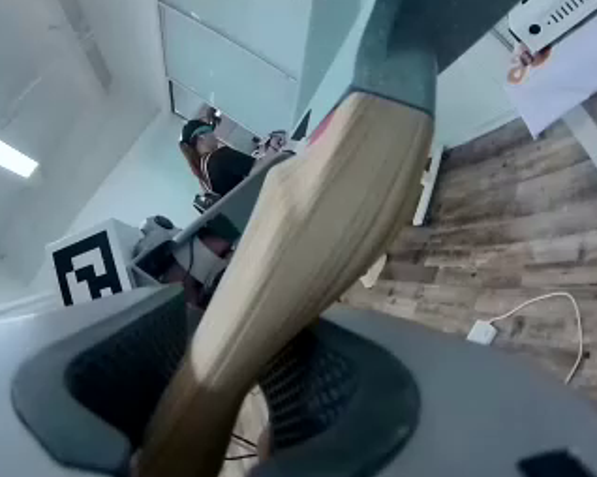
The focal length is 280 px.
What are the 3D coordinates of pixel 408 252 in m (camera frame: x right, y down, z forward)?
(0.658, 0.099, 1.769)

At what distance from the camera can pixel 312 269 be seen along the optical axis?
7.7 cm

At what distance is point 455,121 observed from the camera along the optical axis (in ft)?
5.340

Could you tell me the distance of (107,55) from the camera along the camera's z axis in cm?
237.9

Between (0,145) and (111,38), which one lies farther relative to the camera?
(111,38)

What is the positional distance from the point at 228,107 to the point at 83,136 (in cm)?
210.2

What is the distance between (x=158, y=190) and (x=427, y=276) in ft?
10.094

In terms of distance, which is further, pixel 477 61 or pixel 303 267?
pixel 477 61

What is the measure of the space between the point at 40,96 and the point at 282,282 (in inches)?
136.21

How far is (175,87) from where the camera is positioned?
8.958 feet

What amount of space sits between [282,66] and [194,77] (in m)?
1.098

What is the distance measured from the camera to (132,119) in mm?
3101

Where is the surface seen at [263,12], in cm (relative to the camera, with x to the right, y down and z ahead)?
(-14.9, -132.5, 133.6)

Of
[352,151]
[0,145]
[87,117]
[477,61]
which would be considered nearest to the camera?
[352,151]

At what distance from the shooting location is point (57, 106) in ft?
7.260

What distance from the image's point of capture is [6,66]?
130.0 centimetres

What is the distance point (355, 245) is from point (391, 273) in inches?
72.27

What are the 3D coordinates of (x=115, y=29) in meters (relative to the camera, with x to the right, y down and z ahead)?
(-1.727, -1.969, 1.858)

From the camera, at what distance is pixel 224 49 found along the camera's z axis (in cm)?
177.2

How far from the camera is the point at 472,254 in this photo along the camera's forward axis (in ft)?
4.397

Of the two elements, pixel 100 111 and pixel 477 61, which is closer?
pixel 477 61

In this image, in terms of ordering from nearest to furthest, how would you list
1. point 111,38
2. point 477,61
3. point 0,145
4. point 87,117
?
point 477,61
point 0,145
point 111,38
point 87,117

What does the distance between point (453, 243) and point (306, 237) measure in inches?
63.72
